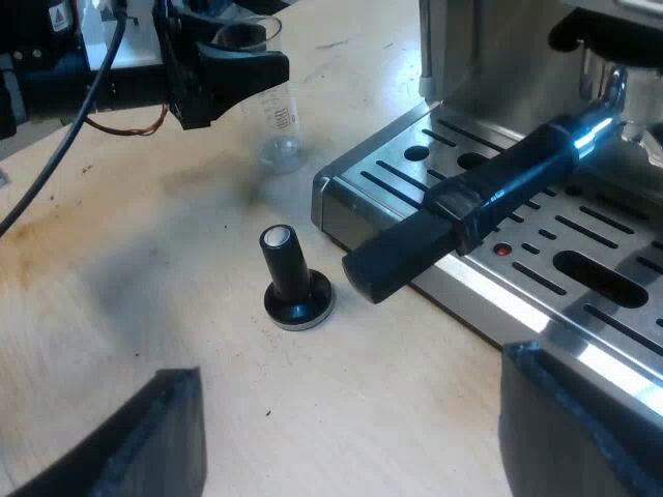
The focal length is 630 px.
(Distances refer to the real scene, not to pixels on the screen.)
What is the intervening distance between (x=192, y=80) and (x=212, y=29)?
75 mm

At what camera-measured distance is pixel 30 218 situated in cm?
59.7

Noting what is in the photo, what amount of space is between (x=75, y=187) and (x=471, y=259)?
415 millimetres

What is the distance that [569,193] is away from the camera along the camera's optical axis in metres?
0.420

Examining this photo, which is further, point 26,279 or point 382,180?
point 26,279

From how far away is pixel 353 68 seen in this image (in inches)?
27.00

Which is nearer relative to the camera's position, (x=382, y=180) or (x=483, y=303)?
(x=483, y=303)

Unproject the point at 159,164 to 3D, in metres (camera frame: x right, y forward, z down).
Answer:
(-0.178, 0.623, -0.095)

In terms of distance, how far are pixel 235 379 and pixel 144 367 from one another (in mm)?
71

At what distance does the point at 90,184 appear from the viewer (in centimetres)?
61.9

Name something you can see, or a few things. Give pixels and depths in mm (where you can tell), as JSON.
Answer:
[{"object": "clear measuring glass", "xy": [278, 119]}, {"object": "slotted steel drip tray", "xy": [357, 192], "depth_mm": 453}, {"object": "black-knobbed round tamper", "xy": [296, 280], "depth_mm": 432}, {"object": "dark holder handle", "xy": [477, 207], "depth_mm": 268}]

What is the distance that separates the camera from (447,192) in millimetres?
274

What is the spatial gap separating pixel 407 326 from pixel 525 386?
333 millimetres

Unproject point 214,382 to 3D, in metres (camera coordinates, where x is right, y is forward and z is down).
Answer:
(-0.085, 0.429, 0.083)

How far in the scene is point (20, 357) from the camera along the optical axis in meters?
0.476

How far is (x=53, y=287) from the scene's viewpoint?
52.4 centimetres

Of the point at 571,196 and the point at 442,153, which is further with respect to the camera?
the point at 442,153

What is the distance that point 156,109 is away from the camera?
2.296 ft
